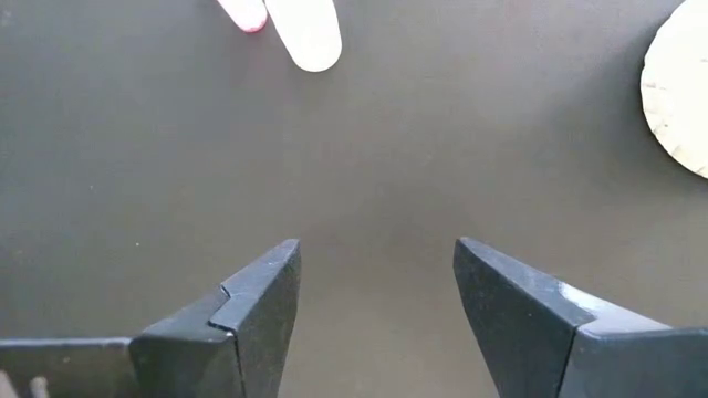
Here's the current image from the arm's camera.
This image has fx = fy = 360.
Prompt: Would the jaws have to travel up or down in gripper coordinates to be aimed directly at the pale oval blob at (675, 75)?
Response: up

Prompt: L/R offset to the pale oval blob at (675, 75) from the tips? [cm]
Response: right: 17.1 cm

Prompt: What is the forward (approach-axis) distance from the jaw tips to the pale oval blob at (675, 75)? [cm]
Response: 11.8 cm

